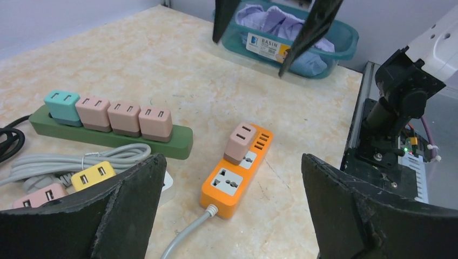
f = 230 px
Operator: In this photo, which edge of the orange socket strip faces toward the yellow plug at x=94, y=175: right or left? Format: JSON
Robot: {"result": "left"}
Operator: To pan the camera from the yellow plug at x=94, y=175 toward the orange socket strip, which way should it not turn, left or right? Format: JSON
Robot: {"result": "left"}
Operator: Taking leftward in the camera view as positive, is the sideways position of the teal plug at x=61, y=100 minus that of the gripper negative or positive? Format: JSON
Robot: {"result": "positive"}
